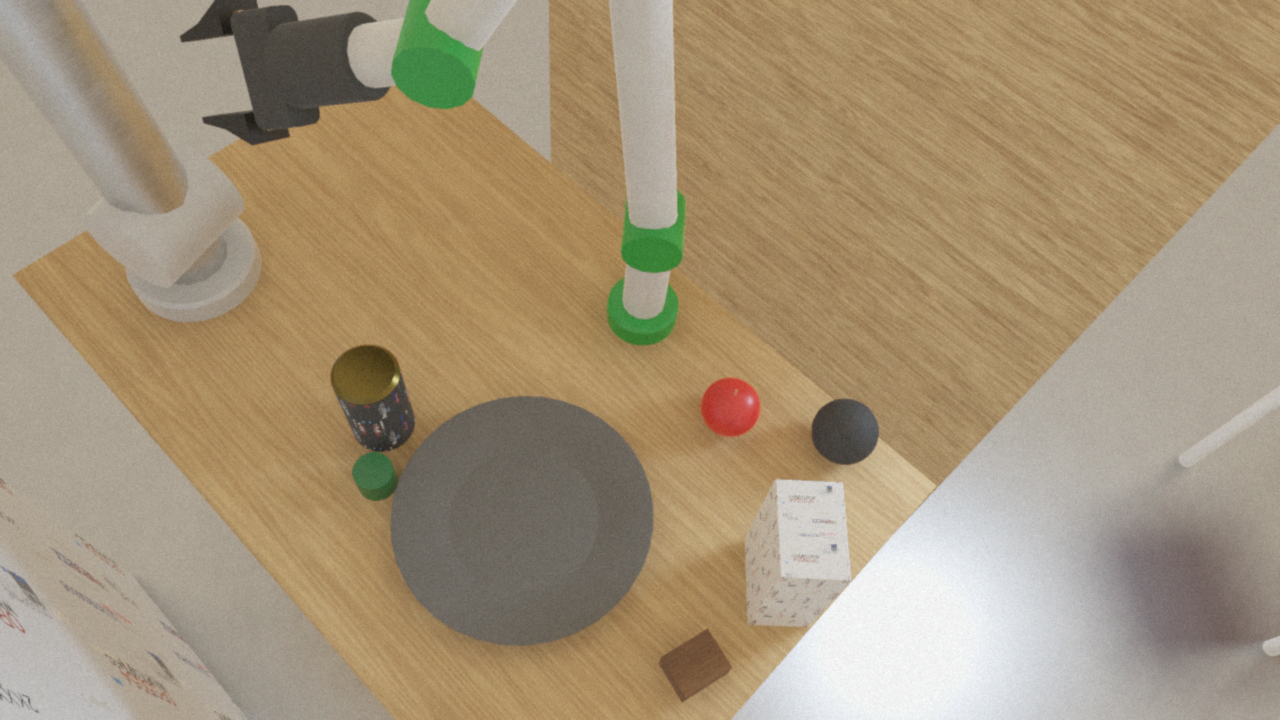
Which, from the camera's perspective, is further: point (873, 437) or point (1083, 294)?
point (1083, 294)

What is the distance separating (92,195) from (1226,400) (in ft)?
8.12

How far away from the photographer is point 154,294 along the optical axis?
105.4cm

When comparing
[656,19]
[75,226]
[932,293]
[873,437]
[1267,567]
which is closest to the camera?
[656,19]

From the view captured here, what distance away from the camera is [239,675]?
5.384 ft

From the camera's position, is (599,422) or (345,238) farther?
(345,238)

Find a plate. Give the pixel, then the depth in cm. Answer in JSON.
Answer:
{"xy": [522, 520], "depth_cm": 99.3}

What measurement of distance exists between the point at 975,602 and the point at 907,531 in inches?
6.88

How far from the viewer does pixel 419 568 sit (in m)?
0.95

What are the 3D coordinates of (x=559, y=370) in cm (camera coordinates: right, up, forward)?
(-9.1, -1.2, 108.4)

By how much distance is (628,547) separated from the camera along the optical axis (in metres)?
0.98

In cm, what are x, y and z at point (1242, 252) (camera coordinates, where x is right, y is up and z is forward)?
(140.6, 25.1, 224.9)

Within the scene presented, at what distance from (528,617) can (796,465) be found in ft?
1.08

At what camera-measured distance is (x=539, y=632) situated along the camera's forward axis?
0.93 meters

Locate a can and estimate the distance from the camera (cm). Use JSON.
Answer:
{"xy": [373, 397], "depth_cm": 91.9}

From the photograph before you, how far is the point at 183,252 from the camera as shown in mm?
989

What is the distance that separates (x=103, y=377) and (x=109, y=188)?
228 mm

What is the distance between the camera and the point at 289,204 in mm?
1167

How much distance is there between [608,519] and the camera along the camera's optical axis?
3.270ft
